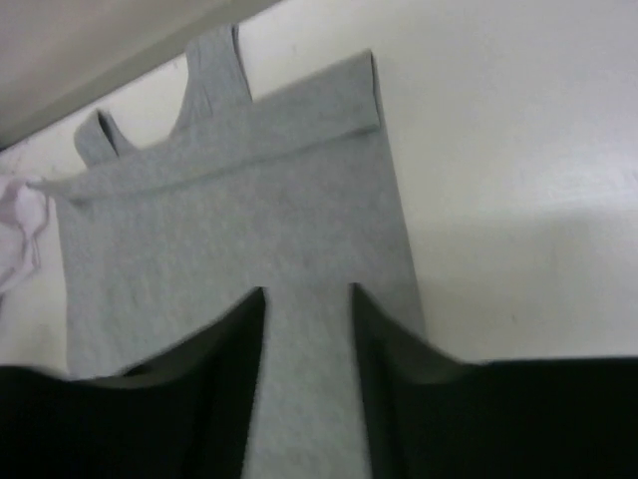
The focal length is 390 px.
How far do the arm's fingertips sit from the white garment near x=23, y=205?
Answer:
Around 43.4 centimeters to the white garment near x=23, y=205.
